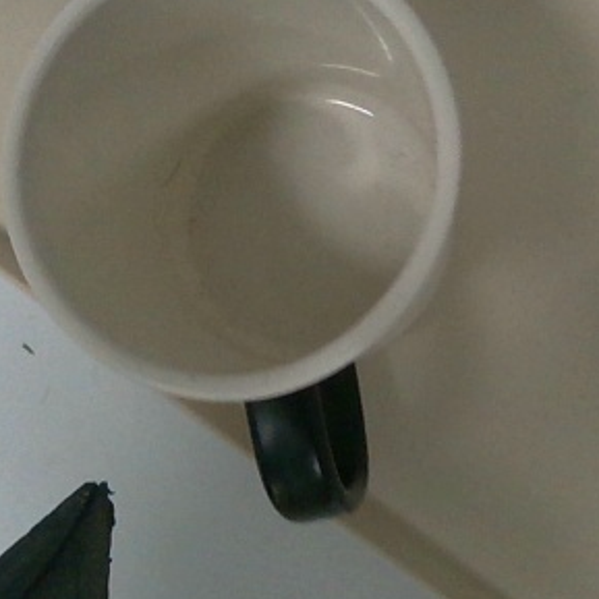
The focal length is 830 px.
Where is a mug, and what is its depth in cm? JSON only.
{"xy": [233, 156], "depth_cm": 25.5}
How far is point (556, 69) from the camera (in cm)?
24.4
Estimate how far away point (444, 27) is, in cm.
25.0
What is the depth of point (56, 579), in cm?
8.4
